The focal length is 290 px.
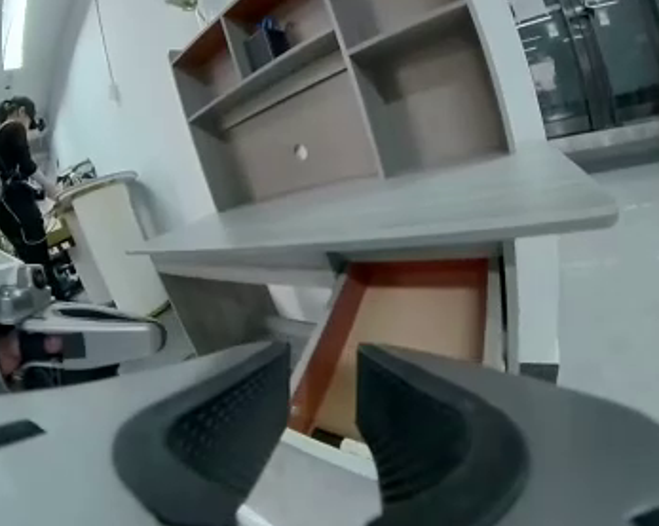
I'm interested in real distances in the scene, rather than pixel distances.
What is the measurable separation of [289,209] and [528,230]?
377 millimetres

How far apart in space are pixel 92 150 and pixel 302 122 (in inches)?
79.61

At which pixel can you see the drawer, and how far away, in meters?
(416, 316), 0.301 meters

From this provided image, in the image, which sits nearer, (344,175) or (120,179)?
(344,175)

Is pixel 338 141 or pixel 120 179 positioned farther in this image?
pixel 120 179

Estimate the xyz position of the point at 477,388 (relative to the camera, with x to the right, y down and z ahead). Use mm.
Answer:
(40, 35, 74)

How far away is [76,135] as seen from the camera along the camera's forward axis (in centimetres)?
176.3

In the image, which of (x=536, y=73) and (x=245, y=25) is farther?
(x=536, y=73)

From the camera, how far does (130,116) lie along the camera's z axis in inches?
43.77

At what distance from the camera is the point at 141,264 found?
1.102 meters

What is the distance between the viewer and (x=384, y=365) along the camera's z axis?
99 mm

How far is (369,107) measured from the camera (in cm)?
44.6

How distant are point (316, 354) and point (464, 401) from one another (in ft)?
0.704

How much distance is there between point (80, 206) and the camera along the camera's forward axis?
35.96 inches

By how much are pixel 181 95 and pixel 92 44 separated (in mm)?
1358

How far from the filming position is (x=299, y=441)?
190 millimetres

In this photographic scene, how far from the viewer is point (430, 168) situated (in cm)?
44.6

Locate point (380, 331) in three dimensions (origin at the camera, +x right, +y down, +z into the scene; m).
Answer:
(0.055, 0.074, 0.311)
